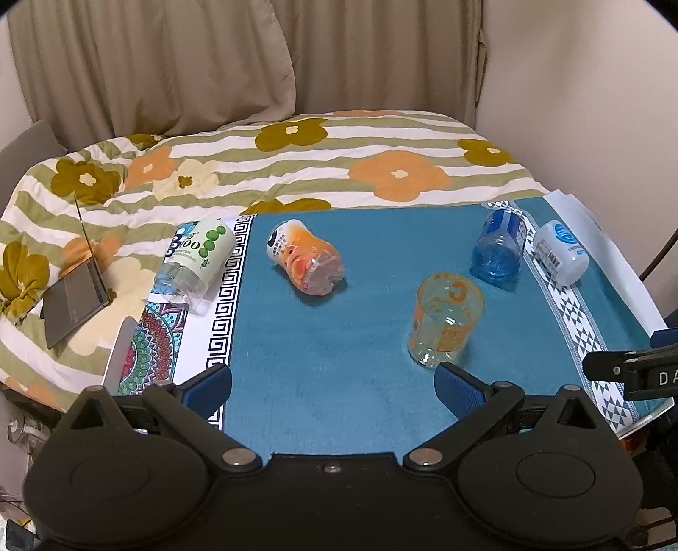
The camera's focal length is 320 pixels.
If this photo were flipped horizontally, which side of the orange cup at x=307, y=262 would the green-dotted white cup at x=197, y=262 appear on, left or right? Right.
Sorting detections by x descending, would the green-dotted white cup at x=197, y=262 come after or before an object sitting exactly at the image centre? After.
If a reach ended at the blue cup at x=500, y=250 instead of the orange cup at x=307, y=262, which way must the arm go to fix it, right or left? Left.
